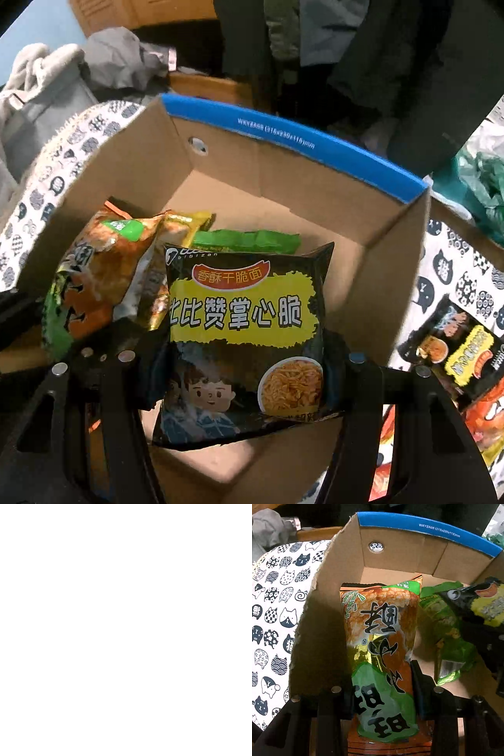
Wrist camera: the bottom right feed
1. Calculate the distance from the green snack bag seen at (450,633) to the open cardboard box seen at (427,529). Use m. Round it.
Roughly 0.14 m.
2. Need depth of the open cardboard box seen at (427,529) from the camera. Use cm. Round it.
It's 14 cm away.
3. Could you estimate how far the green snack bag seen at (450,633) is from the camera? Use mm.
That's 140 mm.
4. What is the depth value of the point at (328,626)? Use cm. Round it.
Looks like 12 cm.
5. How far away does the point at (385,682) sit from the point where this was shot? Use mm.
Somewhere near 71 mm.
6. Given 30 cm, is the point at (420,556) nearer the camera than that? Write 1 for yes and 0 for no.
1
